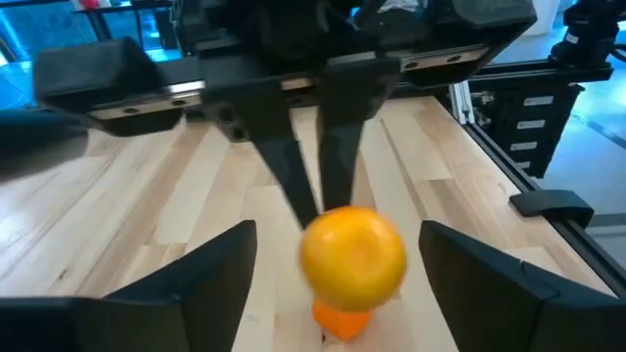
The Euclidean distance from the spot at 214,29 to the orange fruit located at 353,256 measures 9.8 cm.
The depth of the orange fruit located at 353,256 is 10.6 cm.
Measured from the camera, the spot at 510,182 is 31.9 cm away.
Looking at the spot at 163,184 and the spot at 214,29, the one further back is the spot at 163,184.
